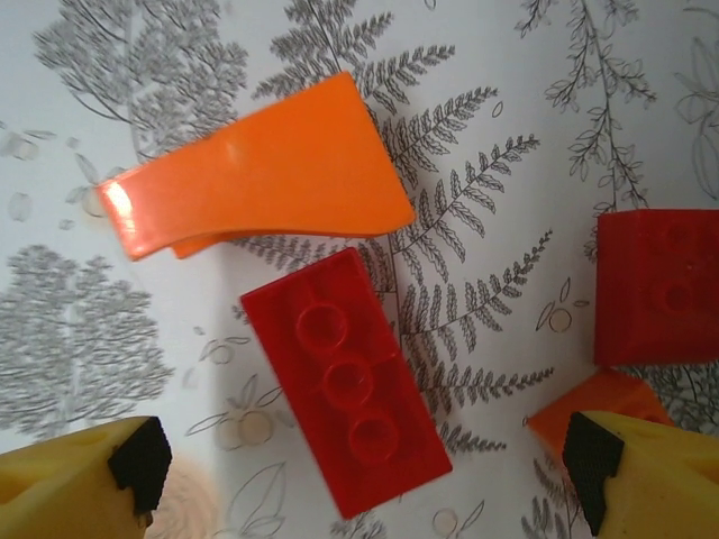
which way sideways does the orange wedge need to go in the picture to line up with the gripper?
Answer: right
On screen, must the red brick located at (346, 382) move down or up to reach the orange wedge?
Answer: up
